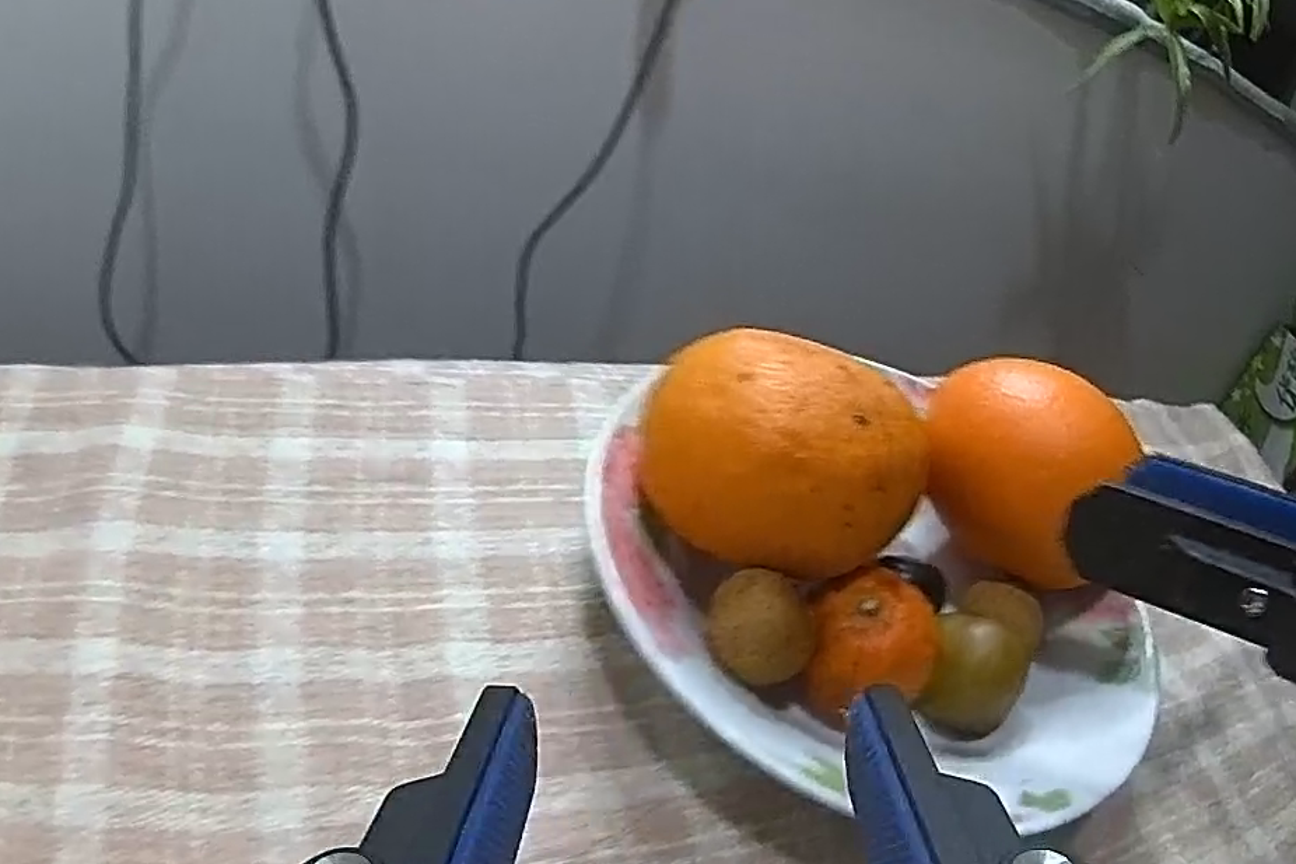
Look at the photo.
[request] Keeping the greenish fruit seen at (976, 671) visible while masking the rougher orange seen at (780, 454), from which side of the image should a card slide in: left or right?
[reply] Left
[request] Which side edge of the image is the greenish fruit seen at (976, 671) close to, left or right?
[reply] Right
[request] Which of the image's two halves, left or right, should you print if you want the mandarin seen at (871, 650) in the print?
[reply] Right
